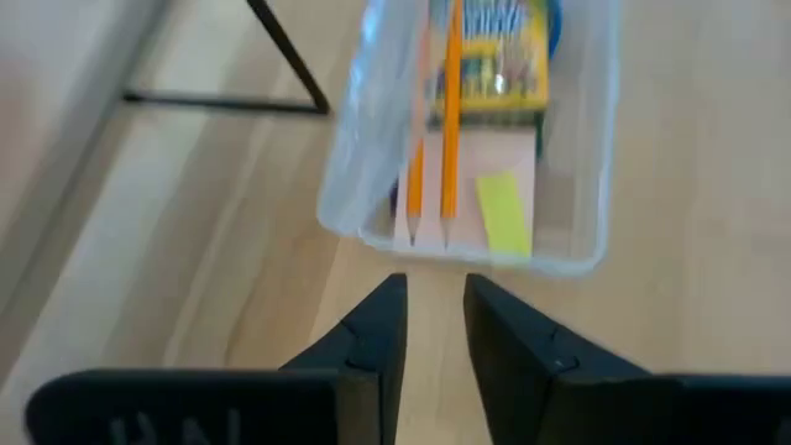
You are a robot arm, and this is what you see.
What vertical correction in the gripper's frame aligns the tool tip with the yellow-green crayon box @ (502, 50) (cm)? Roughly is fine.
Up by 7 centimeters

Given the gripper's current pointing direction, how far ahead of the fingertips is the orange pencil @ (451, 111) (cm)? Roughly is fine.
~14 centimeters

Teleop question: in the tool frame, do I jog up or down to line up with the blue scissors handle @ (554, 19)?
Up

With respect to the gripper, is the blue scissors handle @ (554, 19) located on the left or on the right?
Right

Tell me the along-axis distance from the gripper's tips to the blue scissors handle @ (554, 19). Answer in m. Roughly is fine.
~0.17 meters

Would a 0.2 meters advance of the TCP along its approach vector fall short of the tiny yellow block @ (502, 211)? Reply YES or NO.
NO

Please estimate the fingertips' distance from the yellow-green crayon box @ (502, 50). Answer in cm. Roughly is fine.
~17 centimeters

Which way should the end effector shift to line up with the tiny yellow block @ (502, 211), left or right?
Right

